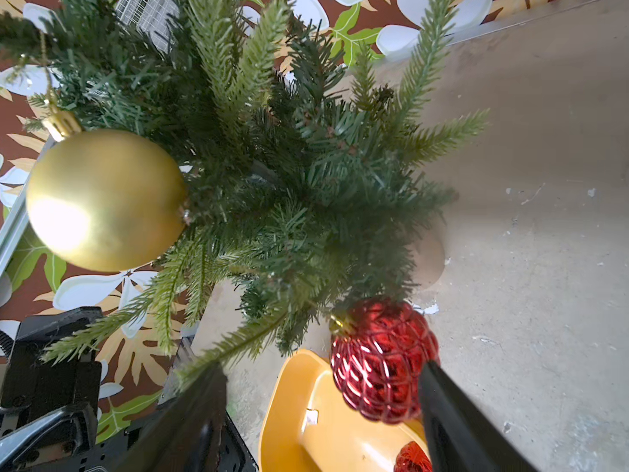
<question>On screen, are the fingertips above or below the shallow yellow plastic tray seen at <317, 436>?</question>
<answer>above</answer>
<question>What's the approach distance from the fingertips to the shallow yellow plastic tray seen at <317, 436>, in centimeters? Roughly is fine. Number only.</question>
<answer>17</answer>
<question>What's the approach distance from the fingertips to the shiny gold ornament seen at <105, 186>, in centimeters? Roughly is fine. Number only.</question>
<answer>4</answer>
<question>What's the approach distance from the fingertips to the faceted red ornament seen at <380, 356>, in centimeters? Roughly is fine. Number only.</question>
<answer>3</answer>
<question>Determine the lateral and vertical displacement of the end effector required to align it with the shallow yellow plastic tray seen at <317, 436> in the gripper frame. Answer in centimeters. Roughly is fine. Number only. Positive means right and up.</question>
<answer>-1, -35</answer>
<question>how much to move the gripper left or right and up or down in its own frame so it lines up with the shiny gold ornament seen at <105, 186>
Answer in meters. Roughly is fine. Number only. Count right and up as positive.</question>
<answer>-0.08, +0.05</answer>
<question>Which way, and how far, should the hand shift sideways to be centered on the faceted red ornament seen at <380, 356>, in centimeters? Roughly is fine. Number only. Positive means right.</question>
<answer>+3</answer>
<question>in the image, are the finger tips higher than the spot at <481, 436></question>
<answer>yes</answer>
